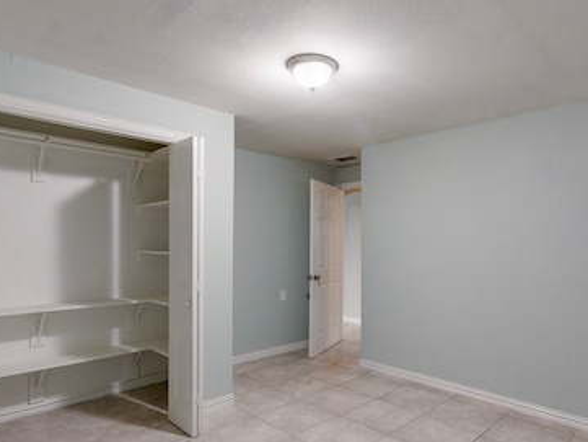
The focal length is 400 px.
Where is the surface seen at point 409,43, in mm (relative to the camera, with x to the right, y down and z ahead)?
(659, -980, 2197)

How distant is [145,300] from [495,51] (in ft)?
10.8

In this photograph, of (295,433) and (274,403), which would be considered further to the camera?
(274,403)

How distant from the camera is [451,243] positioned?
364 cm

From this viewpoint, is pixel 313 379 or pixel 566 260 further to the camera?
pixel 313 379

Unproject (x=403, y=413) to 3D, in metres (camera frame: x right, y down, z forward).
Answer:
(0.92, 1.60, 3.11)

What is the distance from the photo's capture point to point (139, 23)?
2.27m

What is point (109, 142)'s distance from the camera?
394 centimetres

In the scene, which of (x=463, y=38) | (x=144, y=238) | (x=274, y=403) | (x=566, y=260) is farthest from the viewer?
(x=144, y=238)

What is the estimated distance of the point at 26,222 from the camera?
362cm

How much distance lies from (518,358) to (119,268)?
372cm

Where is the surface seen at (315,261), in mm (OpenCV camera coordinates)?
(302, 513, 4902)

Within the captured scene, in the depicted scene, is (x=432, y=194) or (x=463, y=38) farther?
(x=432, y=194)

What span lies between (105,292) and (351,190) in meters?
3.37

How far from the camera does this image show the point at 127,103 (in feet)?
10.5

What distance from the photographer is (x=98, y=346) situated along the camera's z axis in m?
3.86

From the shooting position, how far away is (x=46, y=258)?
3.70m

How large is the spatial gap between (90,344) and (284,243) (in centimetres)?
238

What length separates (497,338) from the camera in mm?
3225

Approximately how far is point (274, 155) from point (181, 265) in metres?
2.42

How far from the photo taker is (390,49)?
2290 mm

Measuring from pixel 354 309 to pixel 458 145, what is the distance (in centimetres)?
431

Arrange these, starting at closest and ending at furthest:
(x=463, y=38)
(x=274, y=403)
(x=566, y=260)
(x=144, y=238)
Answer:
(x=463, y=38) < (x=566, y=260) < (x=274, y=403) < (x=144, y=238)
